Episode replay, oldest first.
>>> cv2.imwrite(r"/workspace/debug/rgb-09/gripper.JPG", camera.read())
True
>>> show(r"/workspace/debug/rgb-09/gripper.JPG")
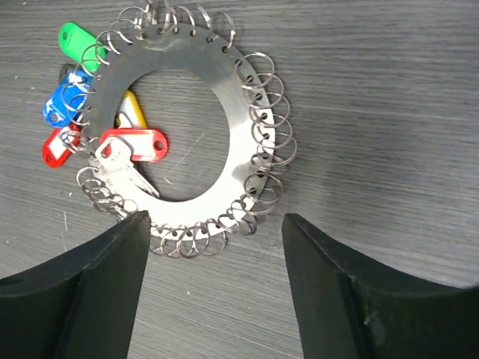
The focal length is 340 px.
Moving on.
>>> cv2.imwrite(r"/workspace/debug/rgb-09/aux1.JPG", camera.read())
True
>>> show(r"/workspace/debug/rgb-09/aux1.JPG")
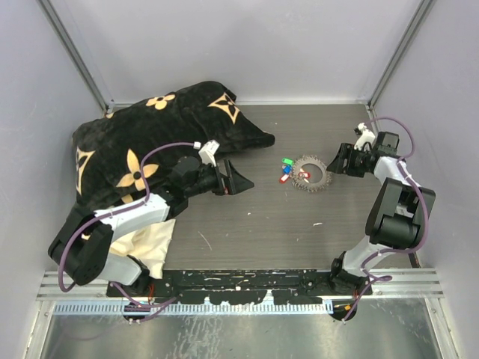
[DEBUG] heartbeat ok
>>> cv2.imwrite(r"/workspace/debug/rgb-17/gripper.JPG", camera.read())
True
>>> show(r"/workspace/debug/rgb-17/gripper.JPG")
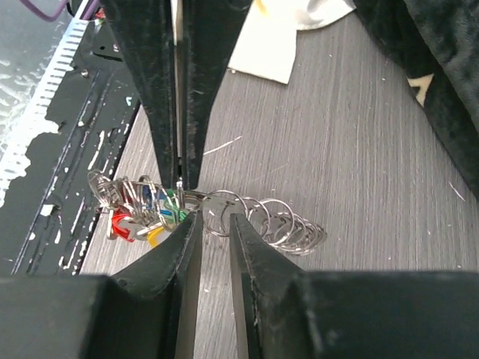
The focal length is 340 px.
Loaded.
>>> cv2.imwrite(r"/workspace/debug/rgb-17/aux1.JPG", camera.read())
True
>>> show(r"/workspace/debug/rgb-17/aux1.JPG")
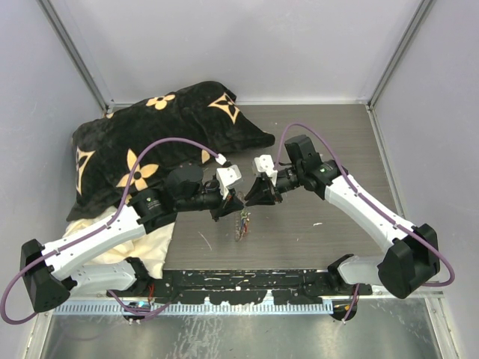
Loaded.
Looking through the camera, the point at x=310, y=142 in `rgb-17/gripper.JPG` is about 40cm away.
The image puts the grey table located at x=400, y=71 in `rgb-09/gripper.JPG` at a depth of 17cm.
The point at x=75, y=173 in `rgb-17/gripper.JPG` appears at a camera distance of 37cm.
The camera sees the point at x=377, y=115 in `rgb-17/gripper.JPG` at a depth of 42cm.
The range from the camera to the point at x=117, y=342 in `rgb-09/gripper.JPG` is 10cm.
